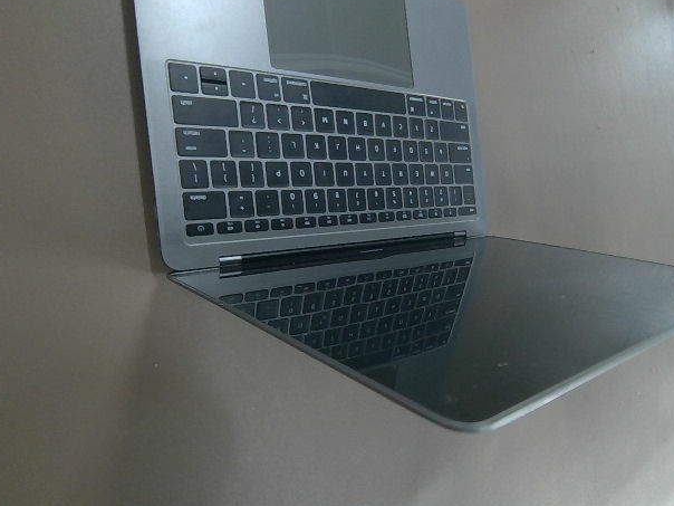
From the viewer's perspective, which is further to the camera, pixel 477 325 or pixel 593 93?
pixel 593 93

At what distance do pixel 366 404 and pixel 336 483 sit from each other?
5.8 centimetres

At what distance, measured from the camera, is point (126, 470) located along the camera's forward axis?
0.28 meters

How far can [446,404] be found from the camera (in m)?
0.14

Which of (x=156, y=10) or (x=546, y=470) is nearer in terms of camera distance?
(x=156, y=10)

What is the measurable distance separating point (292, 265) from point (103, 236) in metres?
0.11

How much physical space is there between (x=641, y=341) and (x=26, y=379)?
0.27 metres

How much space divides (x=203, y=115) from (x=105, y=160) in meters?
0.06

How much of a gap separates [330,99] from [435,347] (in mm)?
233

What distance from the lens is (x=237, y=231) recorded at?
1.037ft

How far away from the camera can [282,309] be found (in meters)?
0.23

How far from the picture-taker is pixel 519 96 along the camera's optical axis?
21.24 inches

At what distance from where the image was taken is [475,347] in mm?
188

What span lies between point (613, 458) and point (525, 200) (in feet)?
1.15

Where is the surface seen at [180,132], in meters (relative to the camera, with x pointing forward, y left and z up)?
(0.297, 0.090, 0.069)

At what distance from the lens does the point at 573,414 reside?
1.889 feet

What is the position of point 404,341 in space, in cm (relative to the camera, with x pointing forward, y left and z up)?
(19.3, -2.5, -3.3)

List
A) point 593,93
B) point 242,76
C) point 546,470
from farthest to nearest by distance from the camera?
point 593,93 > point 546,470 > point 242,76

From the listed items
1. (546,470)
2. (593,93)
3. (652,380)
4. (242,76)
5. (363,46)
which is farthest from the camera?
(652,380)

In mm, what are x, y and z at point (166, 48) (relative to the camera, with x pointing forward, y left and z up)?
(295, 97, 116)

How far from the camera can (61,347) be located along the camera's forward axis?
261 mm

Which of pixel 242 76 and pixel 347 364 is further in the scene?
pixel 242 76

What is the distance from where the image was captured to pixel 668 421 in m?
0.74
